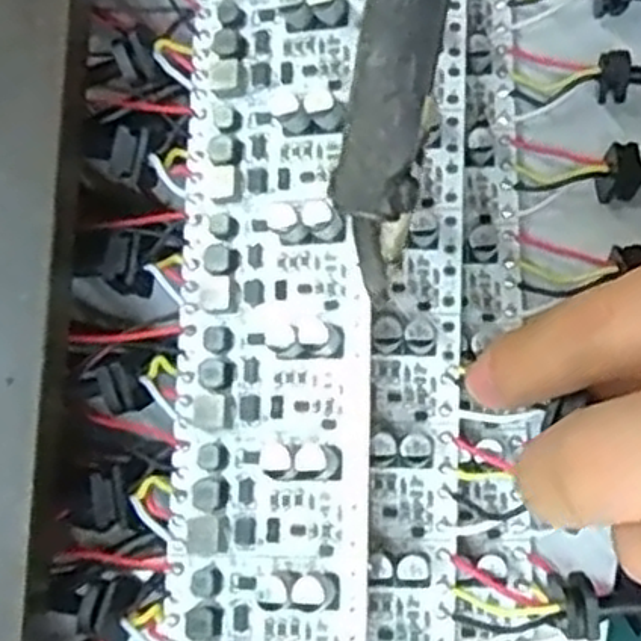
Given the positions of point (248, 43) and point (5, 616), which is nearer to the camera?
point (5, 616)

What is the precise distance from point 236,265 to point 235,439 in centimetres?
3.6

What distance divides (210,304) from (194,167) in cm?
3.2

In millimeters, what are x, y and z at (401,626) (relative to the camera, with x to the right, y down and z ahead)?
(17, 62, 190)

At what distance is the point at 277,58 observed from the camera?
203 mm

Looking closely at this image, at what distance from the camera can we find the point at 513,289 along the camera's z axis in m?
0.212

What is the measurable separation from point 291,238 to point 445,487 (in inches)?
2.40

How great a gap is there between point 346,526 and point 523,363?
4.6 centimetres

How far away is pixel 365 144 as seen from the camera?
15.3 cm

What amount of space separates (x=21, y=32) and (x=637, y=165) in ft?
0.446

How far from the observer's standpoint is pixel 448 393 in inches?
7.86

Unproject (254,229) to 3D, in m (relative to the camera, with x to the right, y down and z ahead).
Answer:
(-0.013, -0.019, 0.198)

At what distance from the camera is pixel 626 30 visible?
0.739 ft

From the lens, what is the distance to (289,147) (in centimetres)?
19.9

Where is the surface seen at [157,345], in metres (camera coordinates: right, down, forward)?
(-0.033, 0.005, 0.200)

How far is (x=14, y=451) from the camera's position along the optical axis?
0.188m

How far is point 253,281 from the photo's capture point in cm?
19.6

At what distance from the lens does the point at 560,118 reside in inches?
8.74

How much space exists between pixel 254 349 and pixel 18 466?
50 millimetres
